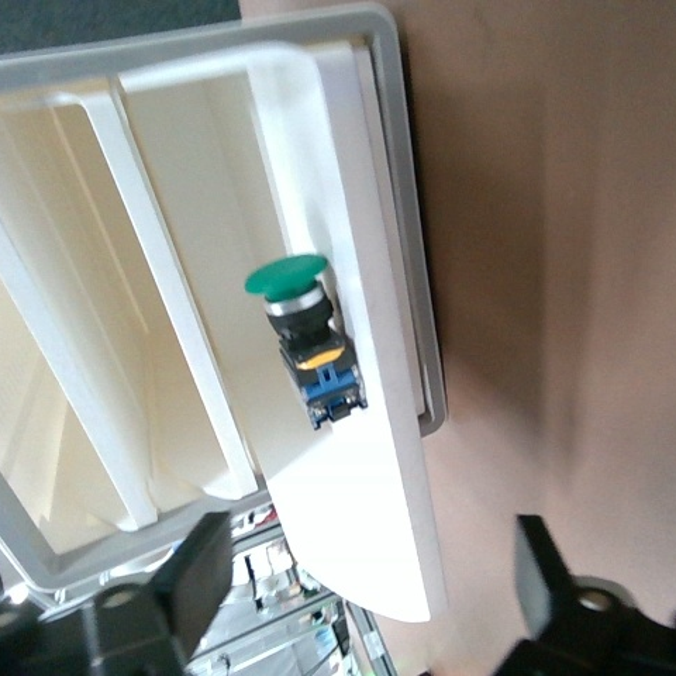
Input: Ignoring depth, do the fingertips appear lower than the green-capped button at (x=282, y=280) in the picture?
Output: Yes
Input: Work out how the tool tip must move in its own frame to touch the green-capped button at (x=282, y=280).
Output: Left by 0.040 m, up by 0.082 m, forward by 0.065 m
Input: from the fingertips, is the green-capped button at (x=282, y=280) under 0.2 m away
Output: Yes
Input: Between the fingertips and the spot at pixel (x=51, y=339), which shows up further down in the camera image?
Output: The fingertips
